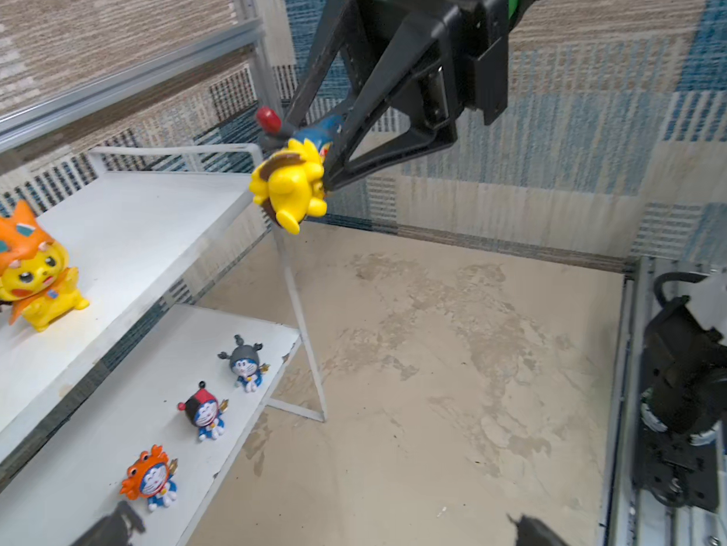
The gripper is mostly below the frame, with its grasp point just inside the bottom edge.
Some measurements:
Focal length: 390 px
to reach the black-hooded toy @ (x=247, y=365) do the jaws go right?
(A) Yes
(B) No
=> B
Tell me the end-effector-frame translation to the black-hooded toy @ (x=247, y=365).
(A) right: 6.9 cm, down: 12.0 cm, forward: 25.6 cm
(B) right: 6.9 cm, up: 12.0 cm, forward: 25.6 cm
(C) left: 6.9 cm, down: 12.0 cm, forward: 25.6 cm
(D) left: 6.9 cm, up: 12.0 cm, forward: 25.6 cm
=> C
